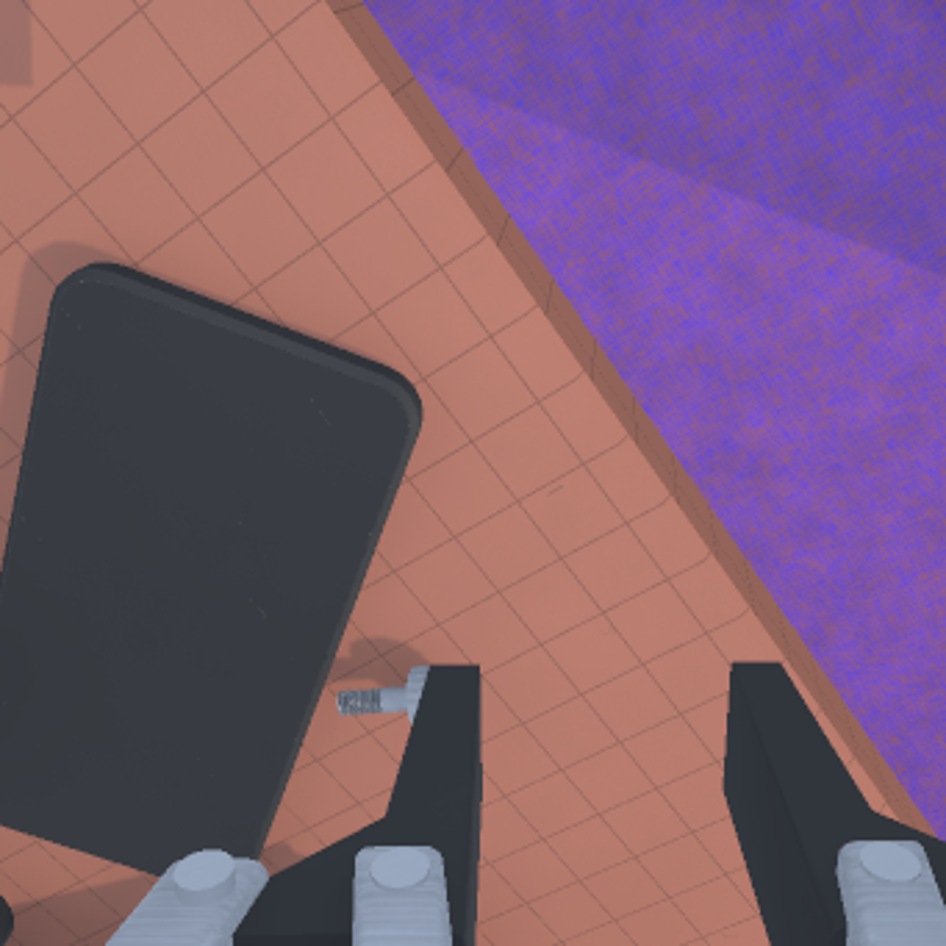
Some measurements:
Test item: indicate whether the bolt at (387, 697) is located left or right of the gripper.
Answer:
left
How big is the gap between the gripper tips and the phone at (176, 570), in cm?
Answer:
about 14.5 centimeters
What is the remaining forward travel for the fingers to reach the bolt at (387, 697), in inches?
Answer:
about 4.4 inches
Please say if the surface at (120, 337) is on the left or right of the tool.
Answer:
left
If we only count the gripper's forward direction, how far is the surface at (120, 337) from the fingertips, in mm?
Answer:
about 105 millimeters
